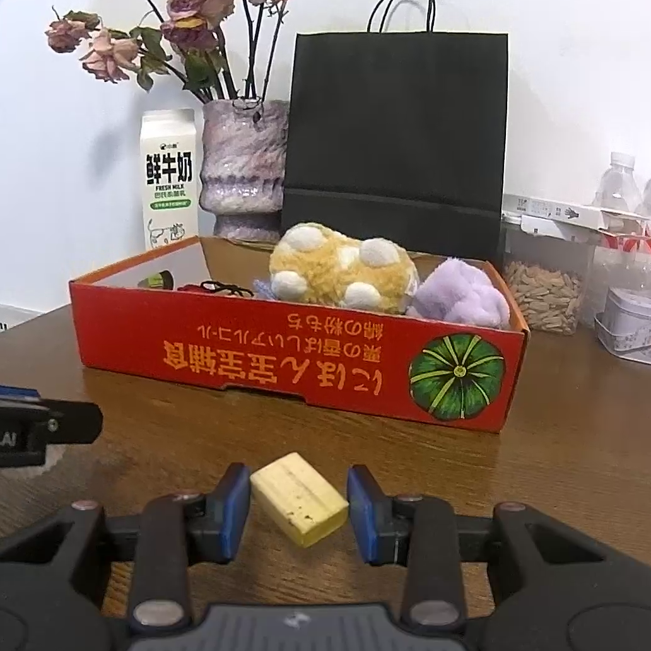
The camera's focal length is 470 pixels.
Input: If a printer prints this photo starting from its bottom edge, which of the seed jar or the yellow block at (299, 498) gets printed first?
[a] the yellow block
[b] the seed jar
Output: [a]
Input: In standard image coordinates, where y grows downward, which of the seed jar or the yellow block at (299, 498) has the smaller y value?
[a] the yellow block
[b] the seed jar
Output: [b]
Input: Packing a shelf left to right in the order shown in the photo, does the yellow block at (299, 498) go in after or before the seed jar?
[a] after
[b] before
Output: [b]
Input: With focus locked on the seed jar, does the yellow block at (299, 498) sit behind the focus or in front of the focus?
[a] in front of the focus
[b] behind the focus
Output: [a]
Input: Counting objects from the left edge of the photo, would the yellow block at (299, 498) be counted before the seed jar?
[a] yes
[b] no
Output: [a]
